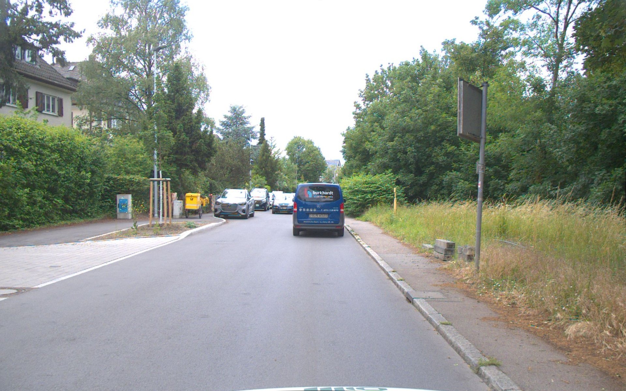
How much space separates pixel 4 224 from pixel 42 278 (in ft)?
31.7

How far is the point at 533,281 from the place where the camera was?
7.87 meters

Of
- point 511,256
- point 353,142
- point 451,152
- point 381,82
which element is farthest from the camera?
point 381,82

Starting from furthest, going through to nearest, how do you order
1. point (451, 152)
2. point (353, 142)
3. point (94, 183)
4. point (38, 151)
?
1. point (353, 142)
2. point (451, 152)
3. point (94, 183)
4. point (38, 151)

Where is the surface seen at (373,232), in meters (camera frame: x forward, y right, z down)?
(20.54, 2.17, 1.49)

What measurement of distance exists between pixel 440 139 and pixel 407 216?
1218 centimetres

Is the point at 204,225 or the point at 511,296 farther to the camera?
the point at 204,225

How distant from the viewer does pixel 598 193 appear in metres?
18.2

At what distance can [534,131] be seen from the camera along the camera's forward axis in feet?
75.7

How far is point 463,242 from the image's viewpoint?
1261cm

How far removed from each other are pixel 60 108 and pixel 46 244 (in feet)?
89.8

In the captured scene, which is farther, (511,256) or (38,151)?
(38,151)

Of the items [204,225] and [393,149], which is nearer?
[204,225]

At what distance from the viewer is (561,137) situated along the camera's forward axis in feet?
66.8

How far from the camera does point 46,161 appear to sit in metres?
18.9

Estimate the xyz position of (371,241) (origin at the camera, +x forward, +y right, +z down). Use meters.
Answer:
(16.66, 1.68, 1.47)

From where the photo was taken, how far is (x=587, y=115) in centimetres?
1970

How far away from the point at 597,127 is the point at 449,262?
44.6 ft

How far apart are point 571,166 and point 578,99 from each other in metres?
2.81

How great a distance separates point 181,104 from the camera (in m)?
29.9

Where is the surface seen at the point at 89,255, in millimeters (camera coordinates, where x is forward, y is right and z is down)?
(12445, -5409, 1429)

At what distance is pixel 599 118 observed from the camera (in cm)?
1933

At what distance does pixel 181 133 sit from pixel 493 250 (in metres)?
22.7
